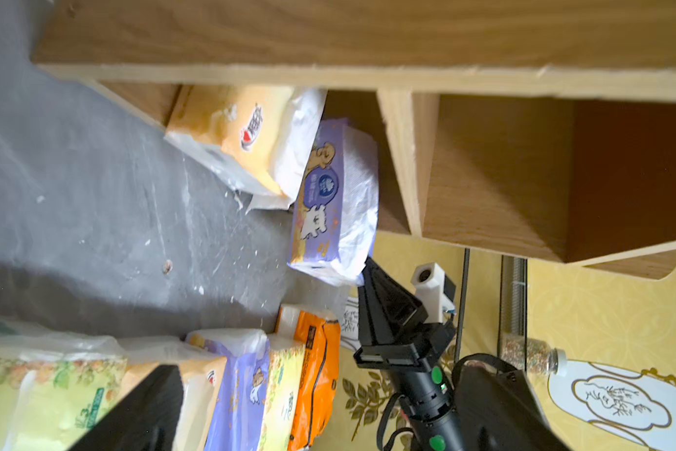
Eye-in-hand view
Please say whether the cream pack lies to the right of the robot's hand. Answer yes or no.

No.

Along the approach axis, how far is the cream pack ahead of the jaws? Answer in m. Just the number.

0.131

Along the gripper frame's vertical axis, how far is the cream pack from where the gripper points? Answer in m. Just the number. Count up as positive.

0.032

